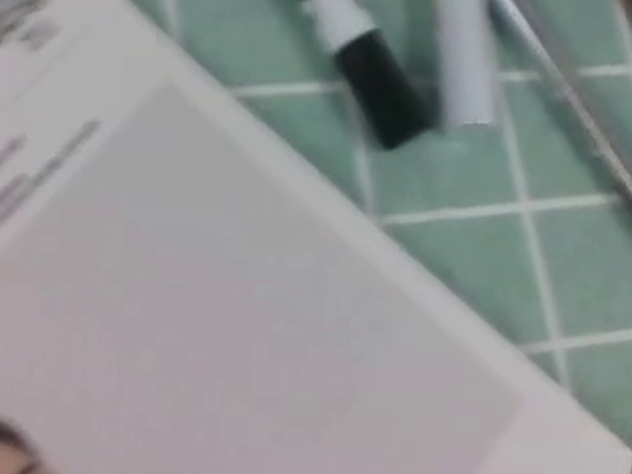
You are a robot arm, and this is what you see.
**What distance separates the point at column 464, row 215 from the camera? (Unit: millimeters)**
around 332 mm

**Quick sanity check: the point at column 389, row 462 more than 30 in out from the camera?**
nope

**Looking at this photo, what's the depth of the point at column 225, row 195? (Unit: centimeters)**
around 31 cm

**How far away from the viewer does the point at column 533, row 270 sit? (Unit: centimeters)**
around 33 cm

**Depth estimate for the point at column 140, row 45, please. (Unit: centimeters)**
around 31 cm

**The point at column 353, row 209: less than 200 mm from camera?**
nope

